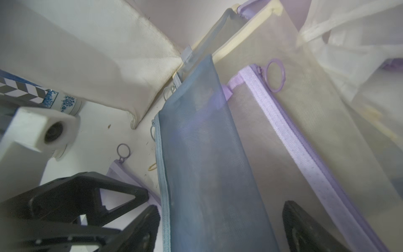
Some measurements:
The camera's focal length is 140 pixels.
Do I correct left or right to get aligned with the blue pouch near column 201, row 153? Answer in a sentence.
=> Measured against the claw, the blue pouch near column 201, row 153 lies left.
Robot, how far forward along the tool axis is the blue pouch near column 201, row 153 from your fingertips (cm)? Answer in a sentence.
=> The approach depth from the fingertips to the blue pouch near column 201, row 153 is about 6.0 centimeters.
